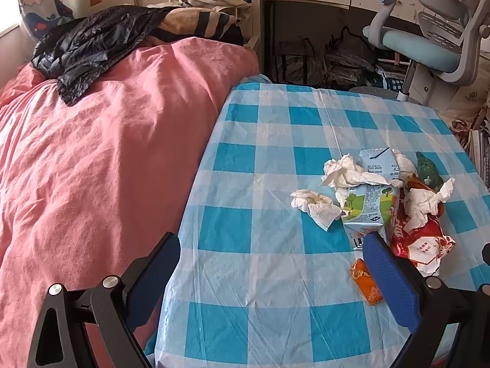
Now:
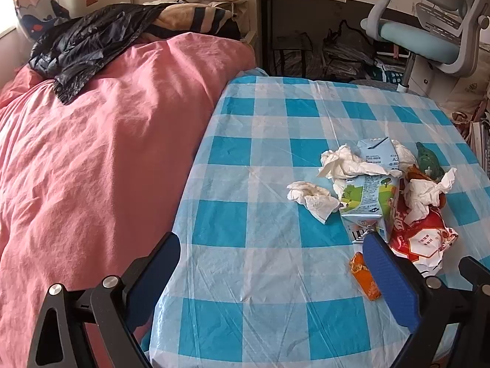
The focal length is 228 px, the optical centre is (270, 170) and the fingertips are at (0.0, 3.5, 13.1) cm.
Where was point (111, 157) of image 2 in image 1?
[117, 162]
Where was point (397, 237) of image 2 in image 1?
[397, 244]
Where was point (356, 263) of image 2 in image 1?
[357, 269]
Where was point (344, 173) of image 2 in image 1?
[346, 182]
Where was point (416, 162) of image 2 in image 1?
[415, 171]
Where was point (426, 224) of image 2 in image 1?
[425, 231]
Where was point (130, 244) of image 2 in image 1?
[136, 248]
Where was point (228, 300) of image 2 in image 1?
[234, 304]
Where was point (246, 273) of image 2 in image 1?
[251, 278]
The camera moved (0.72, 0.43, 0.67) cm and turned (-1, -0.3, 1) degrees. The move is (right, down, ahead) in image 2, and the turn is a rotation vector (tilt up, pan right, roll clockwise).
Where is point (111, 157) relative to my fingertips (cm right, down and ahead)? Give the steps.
Match in image 1: (117, 162)
Lens distortion: too large to triangulate
Estimated depth ≈ 22.7 cm
Right of the camera ≈ -19.3 cm
Down from the camera ≈ -1.5 cm
Offset = (right, down, depth) − fingertips = (-19.3, -1.5, 22.7) − (0.0, 3.5, 13.1) = (-19.3, -5.0, 9.6) cm
Would the fingertips close on that exact spot? no
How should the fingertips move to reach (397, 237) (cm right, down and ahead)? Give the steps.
Match in image 1: (397, 244)
Lens distortion: too large to triangulate
Estimated depth ≈ 19.4 cm
Right of the camera ≈ 12.7 cm
Down from the camera ≈ 6.6 cm
Offset = (right, down, depth) − fingertips = (12.7, 6.6, 19.4) − (0.0, 3.5, 13.1) = (12.7, 3.1, 6.3) cm
Would the fingertips close on that exact spot? no
